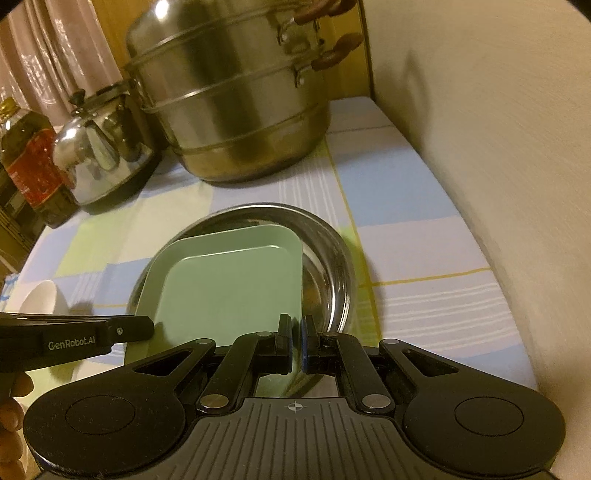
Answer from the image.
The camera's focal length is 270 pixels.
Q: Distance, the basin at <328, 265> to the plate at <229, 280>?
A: ~7.5 cm
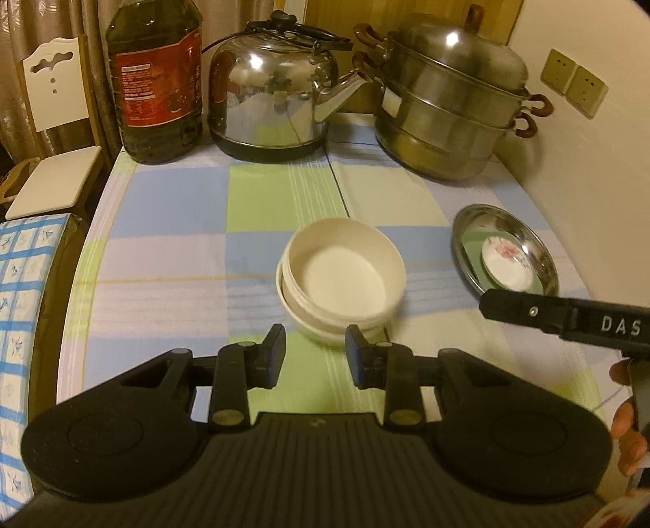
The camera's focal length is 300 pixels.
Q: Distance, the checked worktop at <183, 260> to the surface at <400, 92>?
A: ~41.9 cm
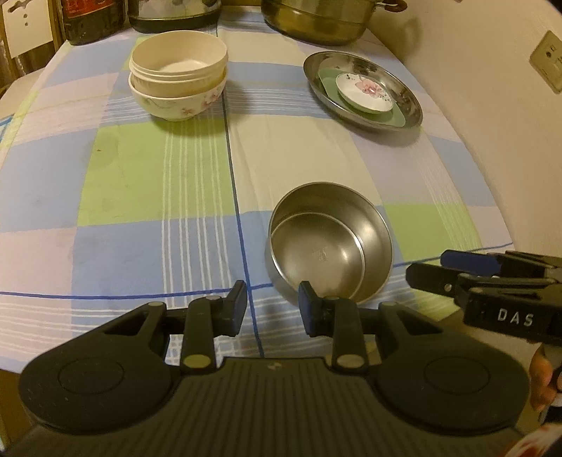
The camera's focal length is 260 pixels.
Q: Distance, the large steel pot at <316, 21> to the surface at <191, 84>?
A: ~35.8 cm
